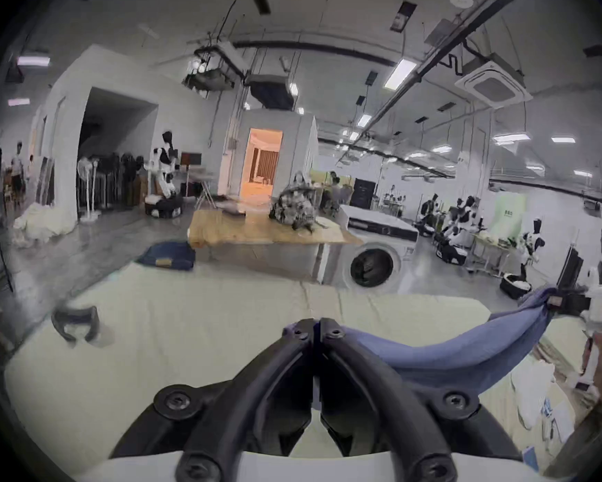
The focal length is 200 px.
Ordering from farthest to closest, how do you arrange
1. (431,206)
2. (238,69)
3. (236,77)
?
(431,206), (236,77), (238,69)

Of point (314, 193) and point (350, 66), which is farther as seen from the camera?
point (350, 66)

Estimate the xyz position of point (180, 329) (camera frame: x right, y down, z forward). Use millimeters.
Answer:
(-363, 264, 482)

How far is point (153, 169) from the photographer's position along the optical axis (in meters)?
2.627

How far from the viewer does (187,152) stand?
4.501 m

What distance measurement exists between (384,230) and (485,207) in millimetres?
6545

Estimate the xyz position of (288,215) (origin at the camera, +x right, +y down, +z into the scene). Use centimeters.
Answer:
(-7.9, -15.6, 119.6)

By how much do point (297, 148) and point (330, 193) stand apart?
1.791 m

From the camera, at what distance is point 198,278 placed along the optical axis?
75.1 cm

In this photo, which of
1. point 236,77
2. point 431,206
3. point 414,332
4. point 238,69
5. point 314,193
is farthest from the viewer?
point 431,206

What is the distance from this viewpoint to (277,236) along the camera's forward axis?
1.014m

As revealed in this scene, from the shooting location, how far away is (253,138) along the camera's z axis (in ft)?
19.362

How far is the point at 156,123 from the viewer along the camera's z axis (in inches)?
125.71

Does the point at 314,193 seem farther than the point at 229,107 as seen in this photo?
No

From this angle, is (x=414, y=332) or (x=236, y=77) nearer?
(x=414, y=332)

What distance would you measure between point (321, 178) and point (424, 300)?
6808mm

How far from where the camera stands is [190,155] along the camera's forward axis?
4.375 m

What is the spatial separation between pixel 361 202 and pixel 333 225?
261.80 inches

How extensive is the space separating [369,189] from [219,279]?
7.638m

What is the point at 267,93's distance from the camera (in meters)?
4.344

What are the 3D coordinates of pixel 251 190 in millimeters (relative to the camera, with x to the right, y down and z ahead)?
(-1716, -1749, 6560)

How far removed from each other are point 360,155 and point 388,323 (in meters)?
7.647

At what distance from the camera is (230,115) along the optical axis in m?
4.905
